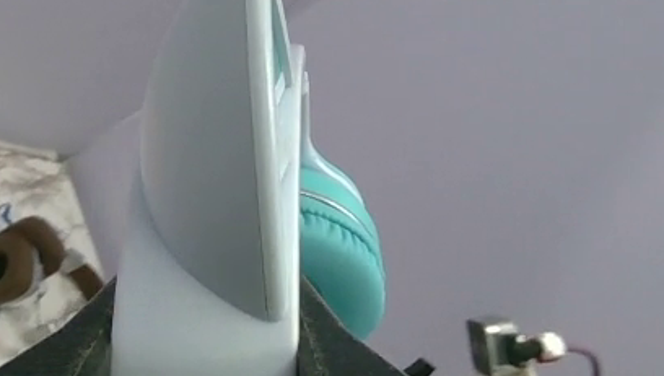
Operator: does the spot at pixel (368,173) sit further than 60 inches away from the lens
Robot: no
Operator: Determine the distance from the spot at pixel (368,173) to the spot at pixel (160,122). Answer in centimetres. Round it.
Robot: ~79 centimetres
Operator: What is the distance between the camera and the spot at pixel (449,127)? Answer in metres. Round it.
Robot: ~0.87 metres
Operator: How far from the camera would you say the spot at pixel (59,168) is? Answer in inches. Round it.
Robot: ~38 inches
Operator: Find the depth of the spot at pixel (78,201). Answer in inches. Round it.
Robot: ~40 inches
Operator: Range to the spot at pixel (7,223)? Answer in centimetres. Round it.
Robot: ~82 centimetres
